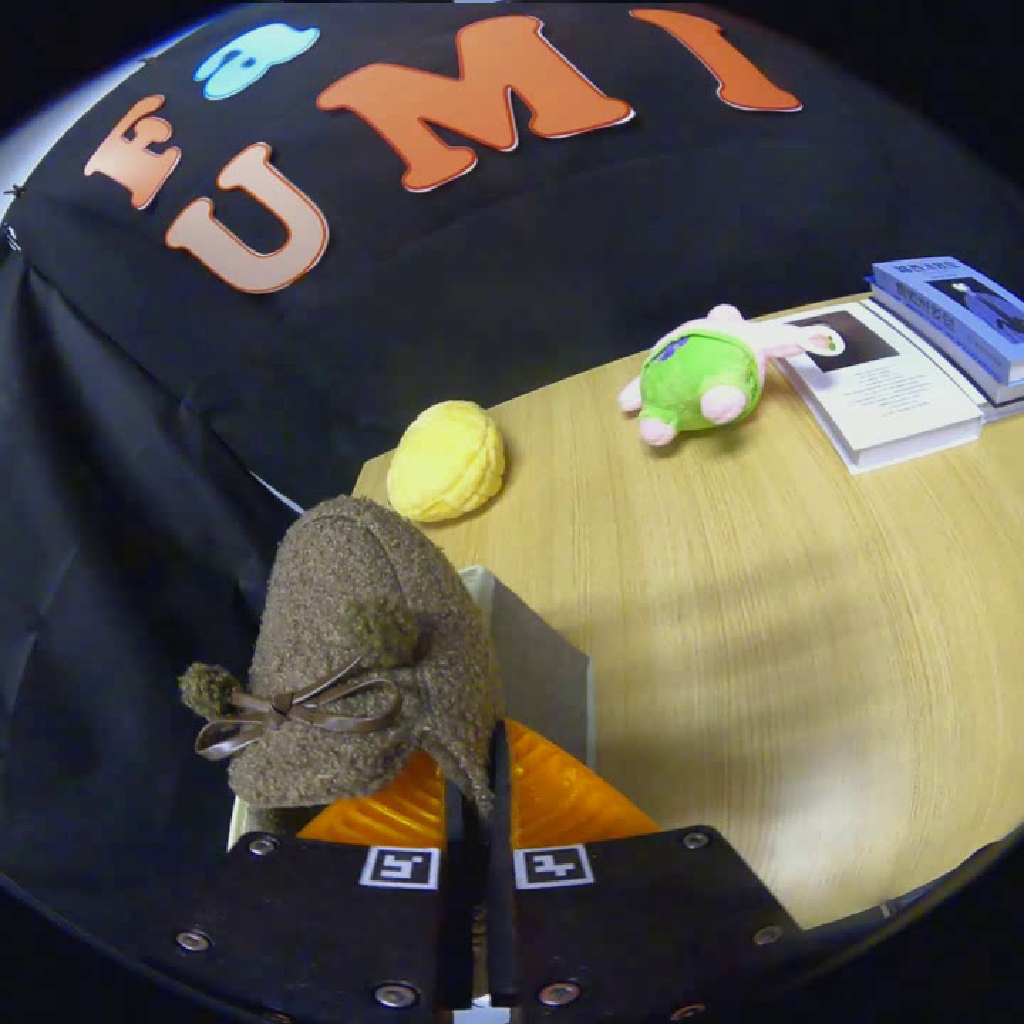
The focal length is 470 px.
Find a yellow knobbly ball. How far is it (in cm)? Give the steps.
Pixel: (445, 460)
Edges: (388, 462), (507, 462)
Size in pixels = 507 - 388 = 119 px
Physical size ~ 14.2 cm
Depth = focal length * physical size / size in pixels = 470 * 14.2 / 119 = 56.1 cm
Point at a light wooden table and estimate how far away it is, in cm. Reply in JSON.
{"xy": [836, 640], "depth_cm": 25.1}
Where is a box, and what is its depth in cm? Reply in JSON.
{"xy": [538, 669], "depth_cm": 27.3}
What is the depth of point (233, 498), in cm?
89.5
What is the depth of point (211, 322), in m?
0.709
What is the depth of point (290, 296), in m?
0.659
